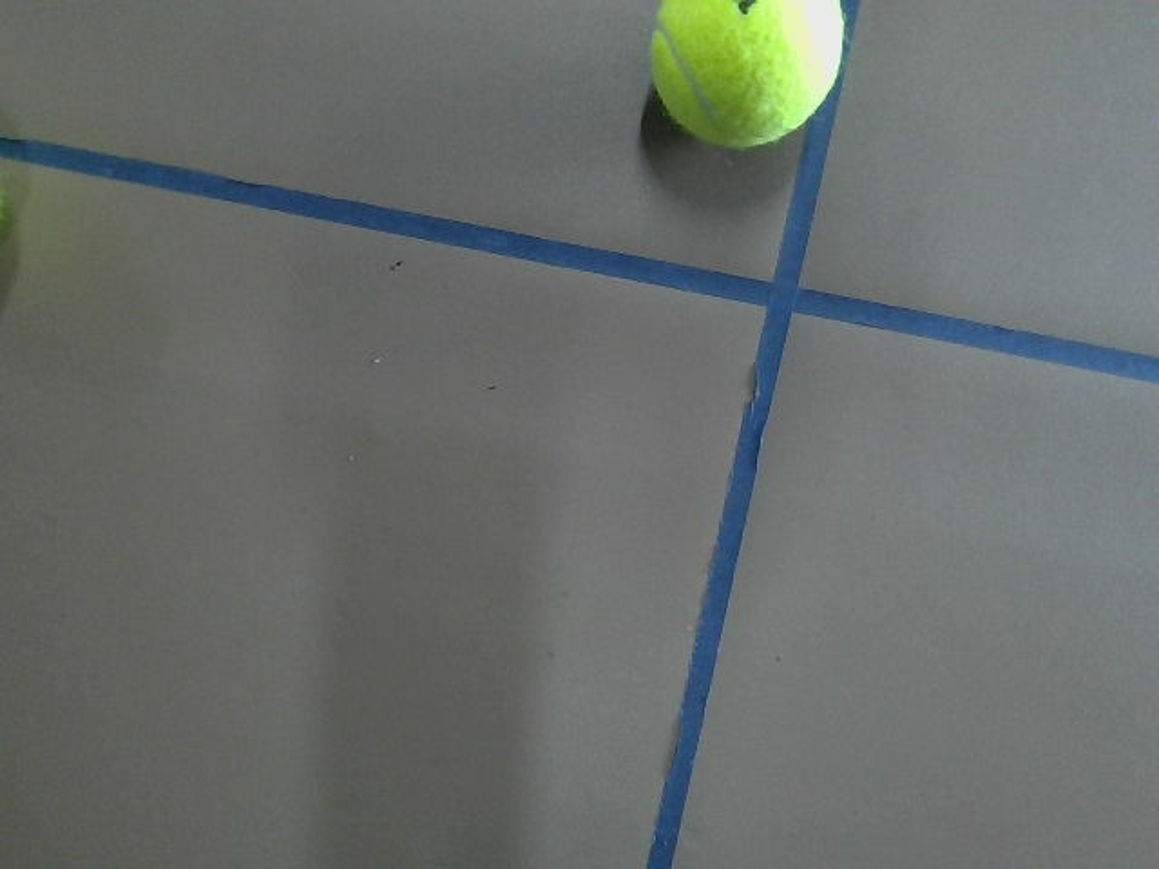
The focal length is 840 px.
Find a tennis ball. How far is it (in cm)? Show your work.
Pixel: (743, 67)
Edges: (652, 74), (835, 74)
Size in the image = 835 − 652 = 183 px
True size ≈ 6.4 cm
Depth = focal length × true size ÷ size in the image = 840 × 6.4 ÷ 183 = 29.4 cm
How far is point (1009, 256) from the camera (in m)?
0.336
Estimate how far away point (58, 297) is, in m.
0.359
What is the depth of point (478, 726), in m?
0.357
